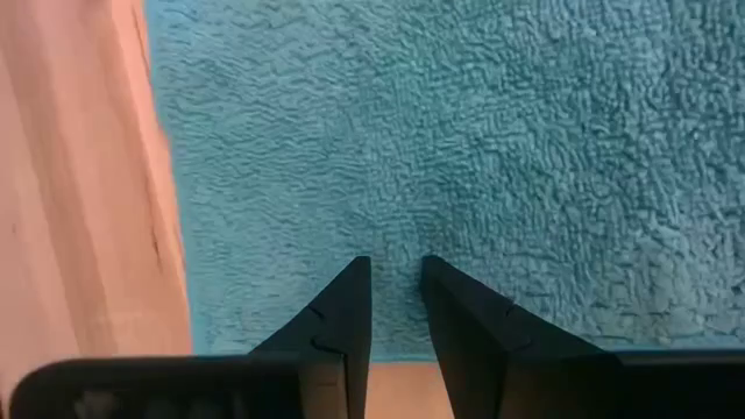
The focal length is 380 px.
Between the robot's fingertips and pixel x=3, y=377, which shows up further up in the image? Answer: the robot's fingertips
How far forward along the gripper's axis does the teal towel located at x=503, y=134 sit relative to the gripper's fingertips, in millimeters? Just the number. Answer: 6
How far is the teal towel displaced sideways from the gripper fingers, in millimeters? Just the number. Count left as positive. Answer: -25
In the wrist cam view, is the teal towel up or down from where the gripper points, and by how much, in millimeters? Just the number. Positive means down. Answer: -39
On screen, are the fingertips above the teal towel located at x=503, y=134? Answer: no
